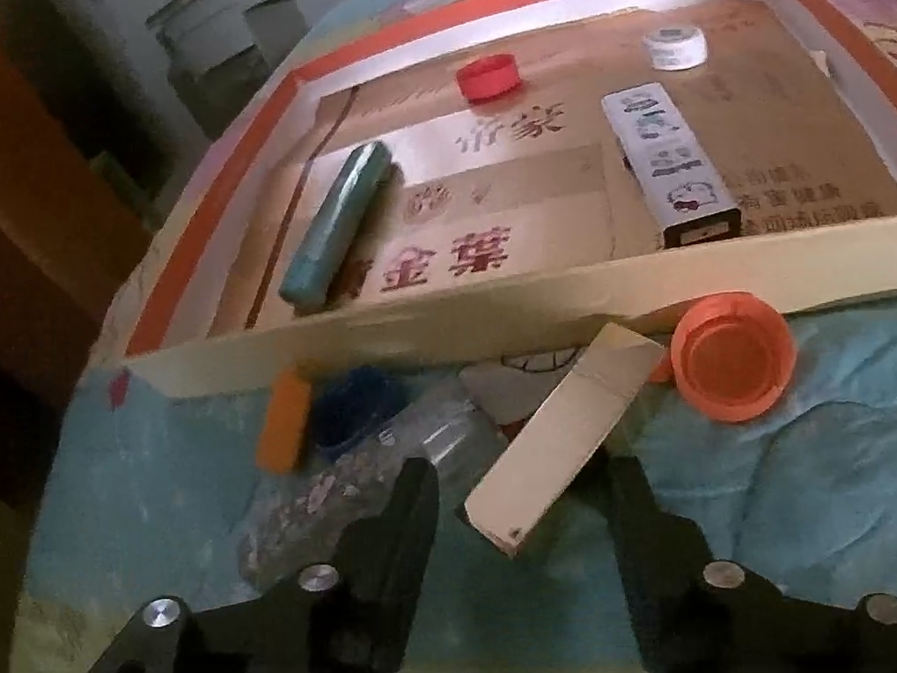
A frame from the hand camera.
If the red cap seen at column 488, row 77 is struck on the side facing toward the white cap seen at column 675, row 47, which way does it get knocked from the camera's view, left or right?
A) right B) left
B)

Which direction, right or left as seen in the image, should the teal tube be nudged to get it farther from the large orange cap seen at column 731, row 368?
A) right B) left
B)

If a scanner bar swept this photo starting at its right side, which would it pass over later, the large orange cap seen at column 731, row 368 or the teal tube?
A) the teal tube B) the large orange cap
A)

To tow the dark blue cap seen at column 356, row 408 over to the white cap seen at column 675, row 47, which way should the robot drag it, right or left?
A) right B) left
A)

